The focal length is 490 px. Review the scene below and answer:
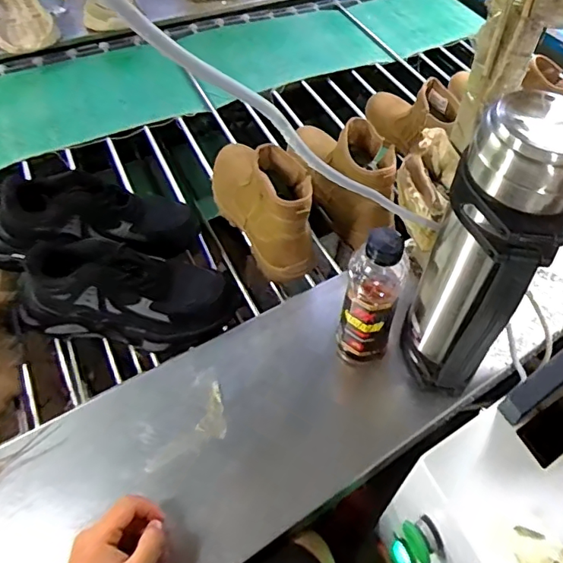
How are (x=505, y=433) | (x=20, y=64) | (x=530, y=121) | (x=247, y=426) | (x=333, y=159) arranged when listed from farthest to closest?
(x=20, y=64)
(x=333, y=159)
(x=247, y=426)
(x=505, y=433)
(x=530, y=121)

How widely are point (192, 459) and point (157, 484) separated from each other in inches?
1.56

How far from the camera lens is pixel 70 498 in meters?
0.62

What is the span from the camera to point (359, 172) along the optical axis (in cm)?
69.9

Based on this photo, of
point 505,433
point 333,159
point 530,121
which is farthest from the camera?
point 333,159

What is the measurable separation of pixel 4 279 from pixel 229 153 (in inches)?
13.93

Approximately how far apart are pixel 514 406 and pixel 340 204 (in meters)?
0.40

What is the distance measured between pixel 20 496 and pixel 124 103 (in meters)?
0.68

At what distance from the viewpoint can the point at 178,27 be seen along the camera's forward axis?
1074 millimetres

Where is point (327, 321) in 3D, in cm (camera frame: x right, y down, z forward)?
(6.8, 4.5, 70.1)

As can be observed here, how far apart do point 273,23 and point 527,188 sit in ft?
3.17

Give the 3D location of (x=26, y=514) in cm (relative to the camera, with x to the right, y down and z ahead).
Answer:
(-24.8, 21.9, 61.4)

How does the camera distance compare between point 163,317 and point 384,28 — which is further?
point 384,28

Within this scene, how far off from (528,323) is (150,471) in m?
0.51

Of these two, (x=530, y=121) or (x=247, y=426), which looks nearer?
(x=530, y=121)

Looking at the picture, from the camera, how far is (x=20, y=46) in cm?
93.0

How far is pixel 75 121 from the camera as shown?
3.081ft

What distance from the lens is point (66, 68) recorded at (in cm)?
100.8

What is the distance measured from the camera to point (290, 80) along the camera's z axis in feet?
3.31

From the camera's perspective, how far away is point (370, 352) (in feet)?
2.17

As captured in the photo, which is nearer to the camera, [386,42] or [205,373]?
[205,373]

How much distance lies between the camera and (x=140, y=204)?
2.418 feet

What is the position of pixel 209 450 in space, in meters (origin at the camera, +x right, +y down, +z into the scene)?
(-0.073, 0.175, 0.630)
